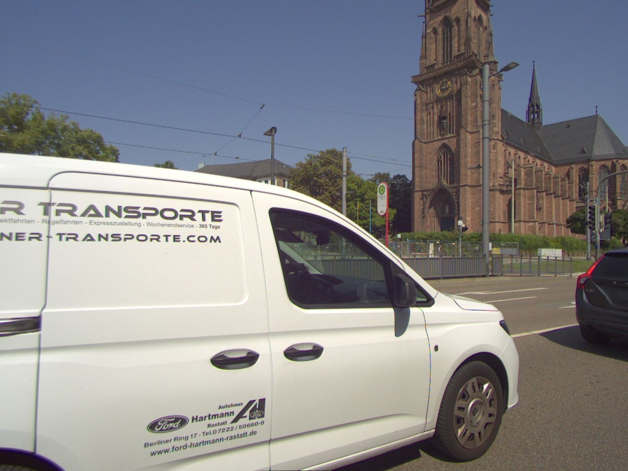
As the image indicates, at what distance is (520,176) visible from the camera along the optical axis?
71.7 m

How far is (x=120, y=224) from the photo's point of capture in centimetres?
167

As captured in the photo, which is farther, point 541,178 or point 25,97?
point 541,178

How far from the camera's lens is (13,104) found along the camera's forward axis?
153 centimetres

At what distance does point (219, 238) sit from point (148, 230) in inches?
12.4

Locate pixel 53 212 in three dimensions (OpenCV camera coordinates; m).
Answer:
(-1.06, -0.09, 1.55)

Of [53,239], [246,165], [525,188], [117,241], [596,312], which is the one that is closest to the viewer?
[53,239]

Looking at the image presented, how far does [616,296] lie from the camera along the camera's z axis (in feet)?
16.9

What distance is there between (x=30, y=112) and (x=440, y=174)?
246ft

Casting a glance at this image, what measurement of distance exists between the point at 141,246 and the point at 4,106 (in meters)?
0.74

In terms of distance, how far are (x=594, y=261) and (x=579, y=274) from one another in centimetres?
26

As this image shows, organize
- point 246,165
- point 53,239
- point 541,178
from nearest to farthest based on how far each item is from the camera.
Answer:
point 53,239
point 246,165
point 541,178

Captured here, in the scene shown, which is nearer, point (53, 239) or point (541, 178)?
point (53, 239)

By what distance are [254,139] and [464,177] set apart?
70.8 m

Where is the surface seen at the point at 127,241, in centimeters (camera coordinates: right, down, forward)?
(-78, 2, 160)

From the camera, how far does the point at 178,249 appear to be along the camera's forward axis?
1691 millimetres

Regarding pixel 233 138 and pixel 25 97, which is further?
pixel 233 138

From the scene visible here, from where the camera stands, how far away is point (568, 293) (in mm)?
5664

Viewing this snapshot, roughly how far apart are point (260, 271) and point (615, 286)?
16.3ft

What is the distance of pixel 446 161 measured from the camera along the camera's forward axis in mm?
71698

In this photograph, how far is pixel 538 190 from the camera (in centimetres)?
7411

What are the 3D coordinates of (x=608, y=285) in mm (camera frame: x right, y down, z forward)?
(3897, 635, 5220)

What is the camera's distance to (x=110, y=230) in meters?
1.64
